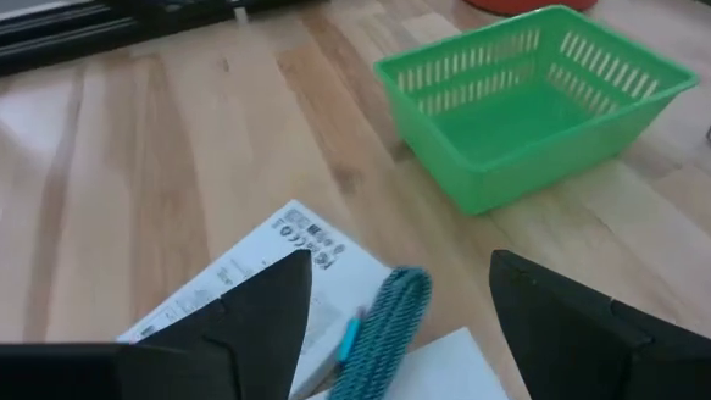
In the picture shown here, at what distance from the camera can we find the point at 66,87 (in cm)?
37.9

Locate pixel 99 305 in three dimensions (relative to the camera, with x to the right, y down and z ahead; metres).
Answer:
(-0.141, 0.058, 0.221)

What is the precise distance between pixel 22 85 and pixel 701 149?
1.878 feet

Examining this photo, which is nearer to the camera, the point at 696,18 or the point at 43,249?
the point at 43,249

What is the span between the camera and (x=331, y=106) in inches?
12.54

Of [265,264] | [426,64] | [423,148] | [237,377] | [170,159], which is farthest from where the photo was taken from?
[170,159]

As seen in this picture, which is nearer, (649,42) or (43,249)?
(43,249)

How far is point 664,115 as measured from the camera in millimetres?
277

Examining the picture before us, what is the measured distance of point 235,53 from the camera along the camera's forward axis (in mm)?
388

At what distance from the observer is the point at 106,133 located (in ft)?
1.06

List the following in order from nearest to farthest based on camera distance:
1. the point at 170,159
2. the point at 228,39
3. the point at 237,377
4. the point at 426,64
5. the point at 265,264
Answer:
the point at 237,377, the point at 265,264, the point at 426,64, the point at 170,159, the point at 228,39

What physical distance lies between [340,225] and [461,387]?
0.369 ft

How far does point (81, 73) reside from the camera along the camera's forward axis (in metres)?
0.39

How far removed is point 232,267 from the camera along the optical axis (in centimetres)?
21.2

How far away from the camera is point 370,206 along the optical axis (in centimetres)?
24.8

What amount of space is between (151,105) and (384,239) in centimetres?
24.7

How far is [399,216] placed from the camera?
9.48 inches

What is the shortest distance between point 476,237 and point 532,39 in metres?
0.16

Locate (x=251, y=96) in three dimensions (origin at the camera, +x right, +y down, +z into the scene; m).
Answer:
(-0.088, -0.088, 0.338)

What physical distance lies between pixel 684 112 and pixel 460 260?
0.692 feet

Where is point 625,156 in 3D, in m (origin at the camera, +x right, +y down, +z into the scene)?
(0.178, -0.029, 0.255)

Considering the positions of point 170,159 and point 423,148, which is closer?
point 423,148

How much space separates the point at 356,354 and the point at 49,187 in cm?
26.6
